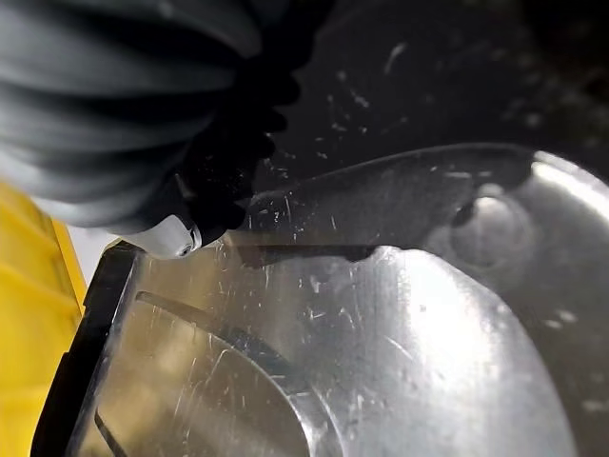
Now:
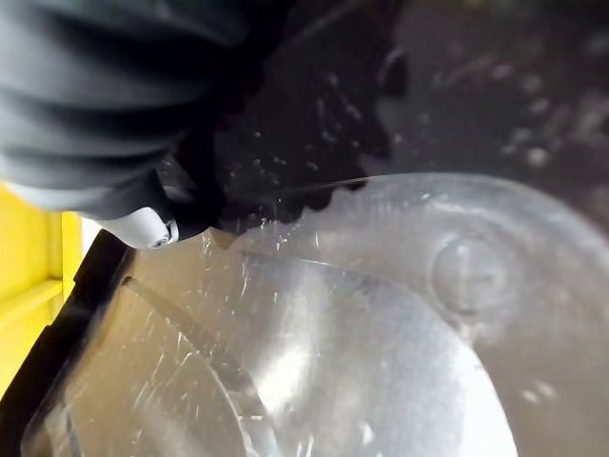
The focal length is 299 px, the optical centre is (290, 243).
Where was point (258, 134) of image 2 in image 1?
on the gripper
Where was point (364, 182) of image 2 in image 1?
moved
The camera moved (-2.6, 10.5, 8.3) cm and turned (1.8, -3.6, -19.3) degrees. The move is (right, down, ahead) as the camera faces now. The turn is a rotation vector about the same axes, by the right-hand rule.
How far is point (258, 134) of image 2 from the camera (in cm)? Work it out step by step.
Same point in image 1: it moves with the camera, so can't triangulate
Estimated depth ≈ 7.0 cm
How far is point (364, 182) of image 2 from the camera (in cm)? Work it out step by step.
Same point in image 1: it moved, so can't triangulate
Estimated depth ≈ 7.1 cm
